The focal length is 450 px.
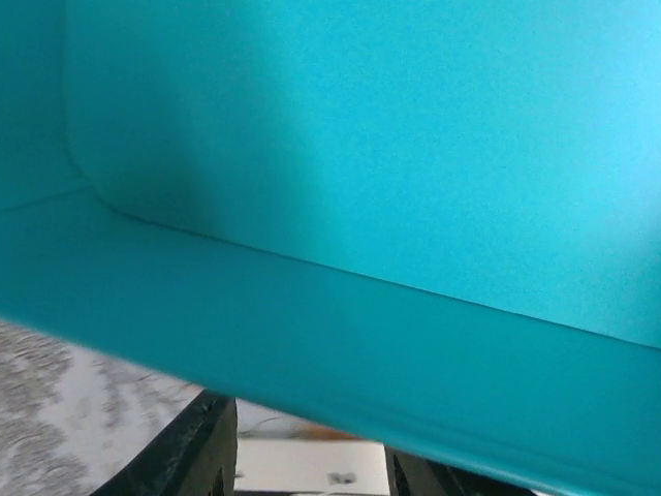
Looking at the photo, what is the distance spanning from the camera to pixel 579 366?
3.79 inches

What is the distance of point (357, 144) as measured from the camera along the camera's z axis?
0.105 meters

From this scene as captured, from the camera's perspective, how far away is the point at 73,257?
0.334 feet

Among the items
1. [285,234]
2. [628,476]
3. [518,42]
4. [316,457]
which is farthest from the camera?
[316,457]

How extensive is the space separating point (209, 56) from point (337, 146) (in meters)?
0.038

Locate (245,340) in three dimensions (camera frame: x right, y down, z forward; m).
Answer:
(-0.017, 0.018, 0.086)

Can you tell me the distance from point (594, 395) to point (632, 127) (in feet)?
0.177

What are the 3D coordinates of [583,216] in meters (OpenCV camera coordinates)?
(0.055, -0.007, 0.101)

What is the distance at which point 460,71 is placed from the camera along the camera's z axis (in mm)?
96

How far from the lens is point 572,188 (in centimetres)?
9.9

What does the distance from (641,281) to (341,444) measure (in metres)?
0.088

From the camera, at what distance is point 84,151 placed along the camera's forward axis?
12.0 centimetres

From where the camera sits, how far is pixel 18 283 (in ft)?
0.293

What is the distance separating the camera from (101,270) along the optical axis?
9.9 centimetres

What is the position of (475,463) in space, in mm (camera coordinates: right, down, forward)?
(20, 30, 64)

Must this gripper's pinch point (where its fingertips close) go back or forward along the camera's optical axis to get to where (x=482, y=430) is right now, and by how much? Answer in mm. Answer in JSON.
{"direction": "back", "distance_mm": 20}

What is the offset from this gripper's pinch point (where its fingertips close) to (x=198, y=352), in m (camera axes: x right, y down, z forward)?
(-0.020, -0.015, -0.015)

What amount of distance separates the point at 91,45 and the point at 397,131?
3.20 inches

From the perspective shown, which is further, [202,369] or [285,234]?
[285,234]

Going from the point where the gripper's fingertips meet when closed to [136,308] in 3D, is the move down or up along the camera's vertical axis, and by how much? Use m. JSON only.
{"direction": "up", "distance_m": 0.022}

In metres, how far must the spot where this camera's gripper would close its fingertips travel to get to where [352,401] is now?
0.022

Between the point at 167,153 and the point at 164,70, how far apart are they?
0.021m

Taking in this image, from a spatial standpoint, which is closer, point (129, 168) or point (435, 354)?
point (435, 354)

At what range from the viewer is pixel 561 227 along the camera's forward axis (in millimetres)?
102

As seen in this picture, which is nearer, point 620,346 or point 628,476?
point 628,476

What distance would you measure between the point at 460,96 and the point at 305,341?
61mm

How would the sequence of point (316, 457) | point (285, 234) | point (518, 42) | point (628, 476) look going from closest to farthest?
point (628, 476), point (518, 42), point (285, 234), point (316, 457)
